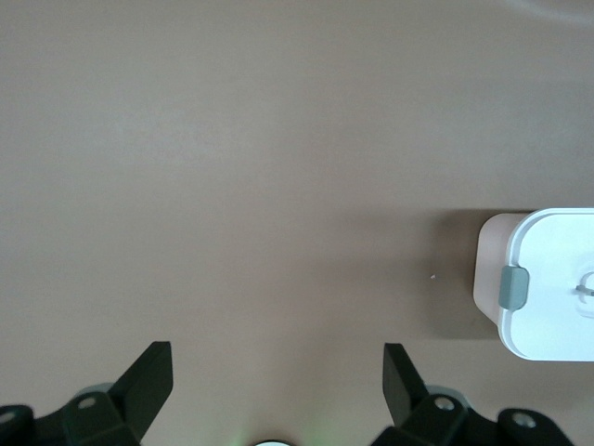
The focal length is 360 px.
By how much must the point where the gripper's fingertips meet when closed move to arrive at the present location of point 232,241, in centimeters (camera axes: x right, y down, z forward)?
(-11.3, -3.7, 49.3)

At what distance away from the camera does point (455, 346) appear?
0.71 meters

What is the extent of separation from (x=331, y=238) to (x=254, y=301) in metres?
0.19

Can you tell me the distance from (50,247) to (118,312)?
167 mm

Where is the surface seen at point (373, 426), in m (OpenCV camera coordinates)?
(0.150, 0.406, 0.726)

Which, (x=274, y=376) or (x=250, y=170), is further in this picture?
(x=274, y=376)

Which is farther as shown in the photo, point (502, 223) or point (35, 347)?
point (35, 347)

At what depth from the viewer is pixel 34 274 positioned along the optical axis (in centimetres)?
65.0

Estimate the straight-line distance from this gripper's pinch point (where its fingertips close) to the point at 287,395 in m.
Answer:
0.61

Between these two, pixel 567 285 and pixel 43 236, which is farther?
pixel 43 236

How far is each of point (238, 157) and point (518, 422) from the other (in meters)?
0.59

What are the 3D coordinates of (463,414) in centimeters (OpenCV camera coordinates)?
(4.6, 5.3, 10.0)

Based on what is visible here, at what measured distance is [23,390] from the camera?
683mm

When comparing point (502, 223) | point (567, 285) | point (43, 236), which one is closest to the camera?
point (567, 285)

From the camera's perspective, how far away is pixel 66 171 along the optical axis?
626mm

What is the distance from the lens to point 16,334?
66.6 centimetres

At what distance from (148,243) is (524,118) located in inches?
28.30

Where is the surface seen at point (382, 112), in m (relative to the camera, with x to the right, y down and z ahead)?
(0.147, -0.202, 0.635)

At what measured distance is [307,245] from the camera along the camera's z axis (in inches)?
26.15

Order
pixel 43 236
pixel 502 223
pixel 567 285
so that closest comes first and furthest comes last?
pixel 567 285
pixel 502 223
pixel 43 236

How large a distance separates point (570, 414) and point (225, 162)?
861 millimetres

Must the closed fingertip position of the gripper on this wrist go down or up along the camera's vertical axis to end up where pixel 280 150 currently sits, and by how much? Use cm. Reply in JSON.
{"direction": "up", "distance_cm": 19.6}

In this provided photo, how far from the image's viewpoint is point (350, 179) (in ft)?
2.13

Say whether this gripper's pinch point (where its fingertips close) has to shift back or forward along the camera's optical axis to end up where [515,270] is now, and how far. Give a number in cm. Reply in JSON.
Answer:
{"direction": "forward", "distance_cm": 35.5}

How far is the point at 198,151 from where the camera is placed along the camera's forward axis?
631 millimetres

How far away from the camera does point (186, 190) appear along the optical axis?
64.0cm

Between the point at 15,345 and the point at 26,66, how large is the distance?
1.643 feet
